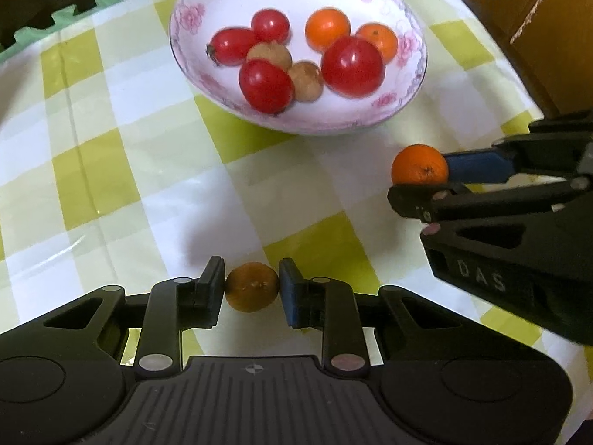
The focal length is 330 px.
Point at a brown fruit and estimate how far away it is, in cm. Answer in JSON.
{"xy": [251, 288], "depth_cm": 14.2}
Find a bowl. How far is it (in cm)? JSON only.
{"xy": [394, 91], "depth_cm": 19.8}
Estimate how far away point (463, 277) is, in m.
0.084
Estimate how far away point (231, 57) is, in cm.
20.6
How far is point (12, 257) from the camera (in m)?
0.178
